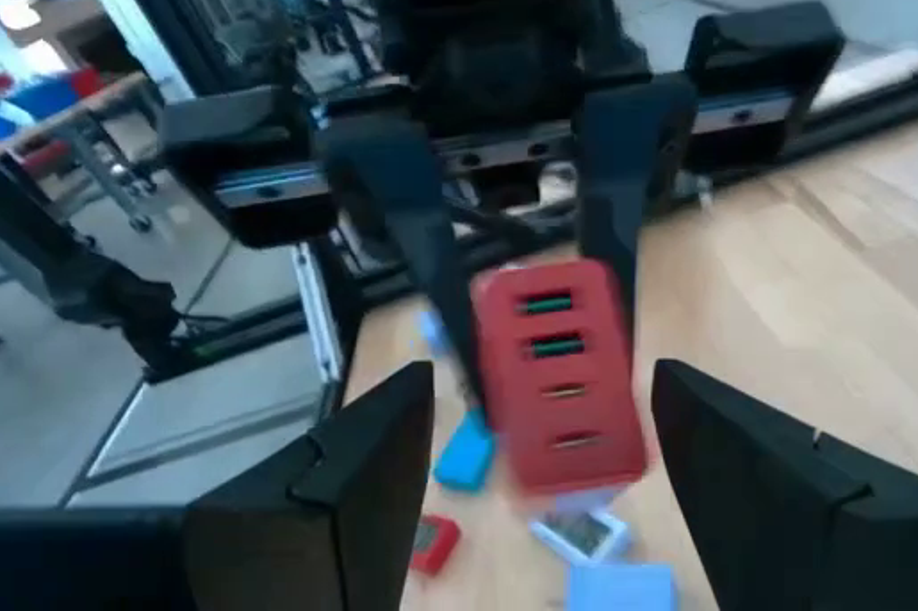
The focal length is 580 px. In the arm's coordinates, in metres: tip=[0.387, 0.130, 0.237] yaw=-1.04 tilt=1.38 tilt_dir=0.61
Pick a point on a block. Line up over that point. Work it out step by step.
Block: pixel (553, 378)
Going straight down, the gripper lands at: (551, 385)
Gap right in the picture ≈ 0.000 m
Gap up in the picture ≈ 0.002 m
Picture right, in the arm's axes = (cos(yaw), sin(yaw)) = (cos(-1.04), sin(-1.04)) = (0.506, -0.862)
Picture up, in the arm's axes = (-sin(yaw), cos(yaw)) = (0.862, 0.506)
Move = gap right × picture right + gap up × picture up = 0.000 × (0.506, -0.862) + 0.002 × (0.862, 0.506) = (0.002, 0.001) m
New position = tip + move = (0.387, 0.130) + (0.002, 0.001) = (0.389, 0.131) m
Length of the move = √(0.002² + 0.001²) = 0.002 m
Lined up already (within 0.02 m)? 0.002 < 0.02, so yes
